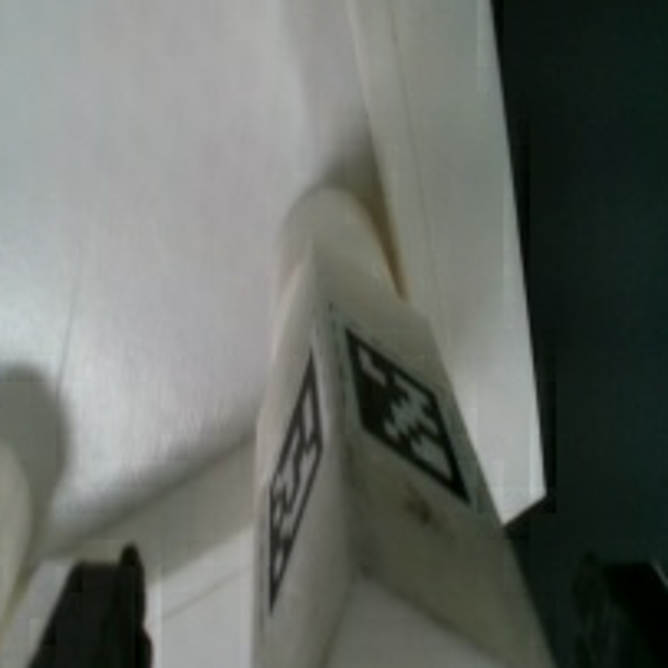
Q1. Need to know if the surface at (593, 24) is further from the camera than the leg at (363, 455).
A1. Yes

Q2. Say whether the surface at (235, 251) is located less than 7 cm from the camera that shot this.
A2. No

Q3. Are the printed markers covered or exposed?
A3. The printed markers are exposed and facing the camera.

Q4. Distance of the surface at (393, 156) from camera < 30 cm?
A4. Yes

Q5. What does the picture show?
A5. It shows a blurry close-up of a white part bearing black-and-white square markers, next to a white panel with a raised edge.

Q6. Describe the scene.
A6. A pale part with a rounded end and black-and-white square markers on its sides sits against a smooth white surface with a raised edge. Part of another pale, rounded object shows at the left, and dark gripper tips are at the bottom corners. The area to the right is very dark.

